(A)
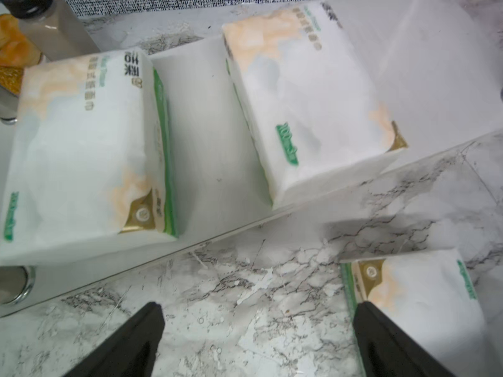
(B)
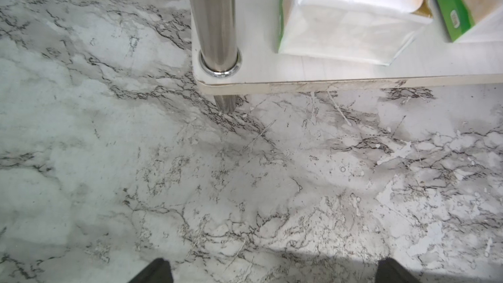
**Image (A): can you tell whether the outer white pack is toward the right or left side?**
Left.

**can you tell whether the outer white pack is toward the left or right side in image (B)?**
Right.

